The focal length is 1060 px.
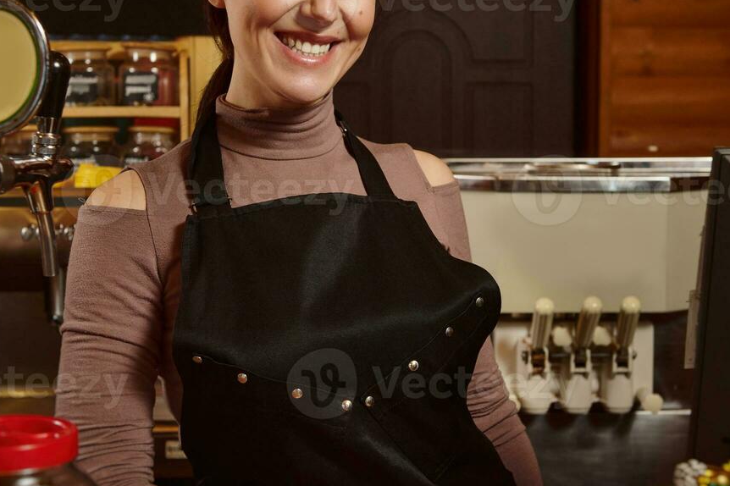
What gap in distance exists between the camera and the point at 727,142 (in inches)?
149

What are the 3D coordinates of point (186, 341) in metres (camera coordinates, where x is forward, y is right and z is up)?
(1.04, -0.17, -0.10)

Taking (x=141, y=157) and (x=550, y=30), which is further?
(x=550, y=30)

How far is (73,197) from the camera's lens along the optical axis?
2.05m

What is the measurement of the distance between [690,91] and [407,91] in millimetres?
1030

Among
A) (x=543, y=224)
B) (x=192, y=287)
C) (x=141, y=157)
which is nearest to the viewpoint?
(x=192, y=287)

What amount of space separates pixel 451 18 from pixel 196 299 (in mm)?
2930

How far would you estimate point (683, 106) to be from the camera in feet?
12.5

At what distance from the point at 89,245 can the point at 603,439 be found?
1435 millimetres

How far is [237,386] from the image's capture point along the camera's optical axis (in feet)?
3.49

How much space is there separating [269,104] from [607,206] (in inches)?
38.8

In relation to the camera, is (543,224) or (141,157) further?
(141,157)

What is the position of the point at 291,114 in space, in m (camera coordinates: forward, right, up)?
(1.27, -0.09, 0.15)

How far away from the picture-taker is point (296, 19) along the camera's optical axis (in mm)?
1197

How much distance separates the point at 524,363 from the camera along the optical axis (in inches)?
84.4

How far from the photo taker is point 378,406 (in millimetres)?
1130

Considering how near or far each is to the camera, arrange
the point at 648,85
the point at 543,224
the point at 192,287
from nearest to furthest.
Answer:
1. the point at 192,287
2. the point at 543,224
3. the point at 648,85

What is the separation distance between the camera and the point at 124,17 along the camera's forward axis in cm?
272

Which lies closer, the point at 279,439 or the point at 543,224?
the point at 279,439

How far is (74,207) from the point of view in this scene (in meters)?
2.01

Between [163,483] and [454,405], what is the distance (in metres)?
1.22

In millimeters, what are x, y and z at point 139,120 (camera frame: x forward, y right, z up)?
(2588, -552, 299)

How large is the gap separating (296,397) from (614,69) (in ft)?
9.74
